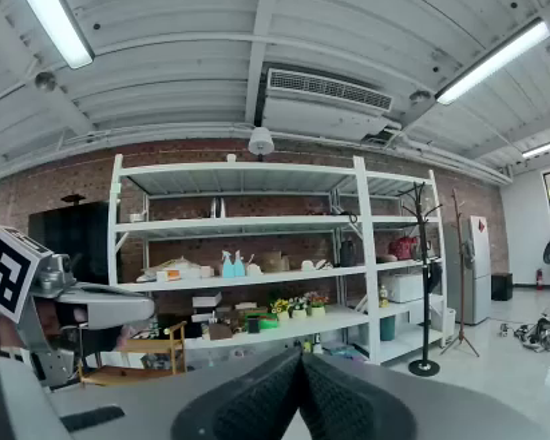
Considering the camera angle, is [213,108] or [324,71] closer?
[324,71]

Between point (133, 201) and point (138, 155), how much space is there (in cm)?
52.4

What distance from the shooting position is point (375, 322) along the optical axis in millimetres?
1402

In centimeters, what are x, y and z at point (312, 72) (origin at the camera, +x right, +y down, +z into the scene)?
(31.9, -146.2, 180.0)

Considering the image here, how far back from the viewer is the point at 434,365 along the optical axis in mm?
1174

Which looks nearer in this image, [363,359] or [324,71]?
[363,359]

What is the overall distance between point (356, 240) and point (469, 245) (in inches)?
47.41

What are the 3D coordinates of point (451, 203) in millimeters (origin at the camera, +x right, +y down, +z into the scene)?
(2944, -387, 2679)

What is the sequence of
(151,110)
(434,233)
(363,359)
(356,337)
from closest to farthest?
(363,359)
(356,337)
(151,110)
(434,233)

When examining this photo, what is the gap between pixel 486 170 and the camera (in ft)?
8.346

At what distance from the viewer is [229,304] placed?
190.2cm

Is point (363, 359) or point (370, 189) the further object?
point (370, 189)

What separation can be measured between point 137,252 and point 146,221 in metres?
0.315

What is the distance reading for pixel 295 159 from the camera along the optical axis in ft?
7.587

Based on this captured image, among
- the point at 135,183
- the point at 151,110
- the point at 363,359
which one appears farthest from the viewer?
the point at 151,110

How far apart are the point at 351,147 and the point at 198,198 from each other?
1.919 metres

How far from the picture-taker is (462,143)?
255.6 centimetres

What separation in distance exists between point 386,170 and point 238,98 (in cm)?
203.5

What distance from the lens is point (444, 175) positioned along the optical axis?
109.34 inches

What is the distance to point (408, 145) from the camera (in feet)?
7.295

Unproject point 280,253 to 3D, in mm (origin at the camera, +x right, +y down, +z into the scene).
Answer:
(42, 279, 1681)

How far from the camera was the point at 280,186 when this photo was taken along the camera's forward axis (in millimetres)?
2032

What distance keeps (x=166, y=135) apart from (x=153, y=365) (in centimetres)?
219.2
